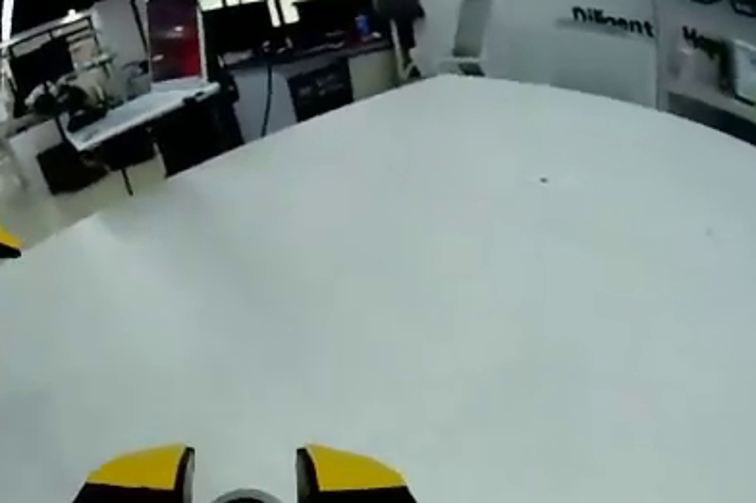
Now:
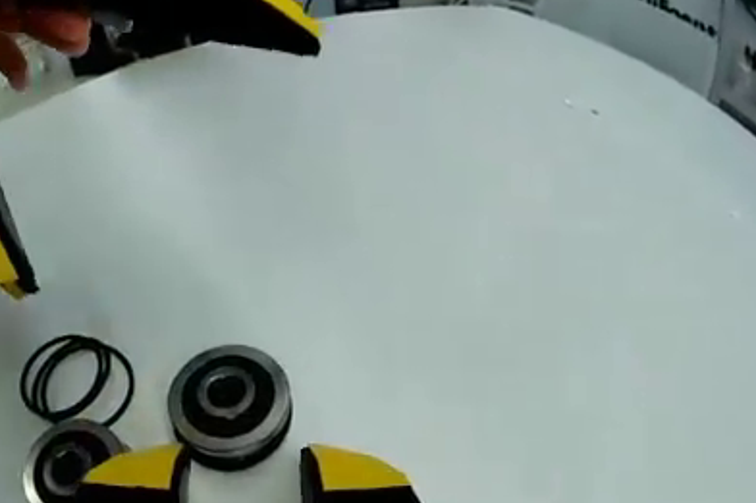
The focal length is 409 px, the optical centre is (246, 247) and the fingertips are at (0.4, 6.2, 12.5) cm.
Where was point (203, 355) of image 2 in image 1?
[222, 498]
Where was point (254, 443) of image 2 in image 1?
out of view
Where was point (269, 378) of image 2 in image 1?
out of view
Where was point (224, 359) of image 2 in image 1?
[238, 501]
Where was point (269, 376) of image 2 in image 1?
out of view
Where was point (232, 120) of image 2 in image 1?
[210, 236]
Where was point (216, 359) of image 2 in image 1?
[232, 501]
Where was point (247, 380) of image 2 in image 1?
out of view
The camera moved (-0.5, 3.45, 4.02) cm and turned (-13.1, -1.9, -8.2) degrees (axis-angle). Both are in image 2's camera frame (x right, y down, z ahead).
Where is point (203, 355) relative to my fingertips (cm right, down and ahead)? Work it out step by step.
Same point in image 1: (222, 498)
Lens distortion: too large to triangulate
Depth ≈ 14.3 cm
Right of the camera = (x - centre x) × depth / focal length = (203 - 246) × 14.3 / 409 = -1.5 cm
Down from the camera = (y - centre y) × depth / focal length = (355 - 247) × 14.3 / 409 = 3.8 cm
Offset = (right, down, depth) - fingertips = (-1.5, 3.8, 14.3) - (0.4, 6.2, 12.5) = (-1.9, -2.4, 1.8) cm
Is that point where the fingertips would close? no
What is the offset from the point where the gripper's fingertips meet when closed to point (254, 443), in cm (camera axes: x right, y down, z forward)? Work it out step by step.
Same point in image 1: out of view, so can't triangulate
Depth ≈ 11.8 cm
Right of the camera ≈ 0.3 cm
Down from the camera ≈ 6.2 cm
Offset = (right, down, depth) - fingertips = (0.3, 6.2, 11.8) - (0.4, 6.2, 12.5) = (-0.1, 0.0, -0.7) cm
Is that point where the fingertips would close? yes
